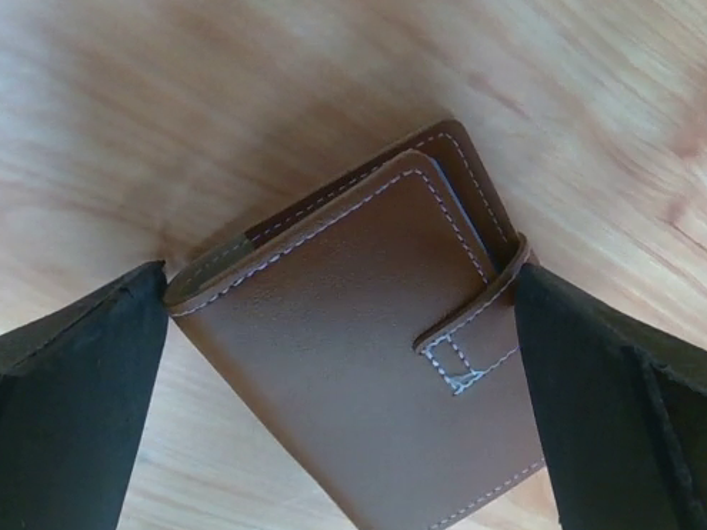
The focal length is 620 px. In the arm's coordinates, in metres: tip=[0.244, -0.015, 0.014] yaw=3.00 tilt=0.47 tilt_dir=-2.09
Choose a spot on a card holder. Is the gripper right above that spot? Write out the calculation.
Card holder: pixel (372, 355)
Where the gripper would land: (339, 275)
Offset right in the picture ≈ 0.005 m
Offset up in the picture ≈ -0.010 m
Picture right, in the arm's axes = (cos(yaw), sin(yaw)) = (cos(3.00), sin(3.00)) = (-0.990, 0.141)
Picture up, in the arm's axes = (-sin(yaw), cos(yaw)) = (-0.141, -0.990)
Move = offset right * picture right + offset up * picture up = 0.005 * (-0.990, 0.141) + (-0.010) * (-0.141, -0.990) = (-0.004, 0.011) m
New position = tip + move = (0.244, -0.015) + (-0.004, 0.011) = (0.240, -0.004) m
Length of the move = sqrt((-0.004)^2 + 0.011^2) = 0.012 m
Lined up (within 0.02 m)? 0.012 < 0.02, so yes
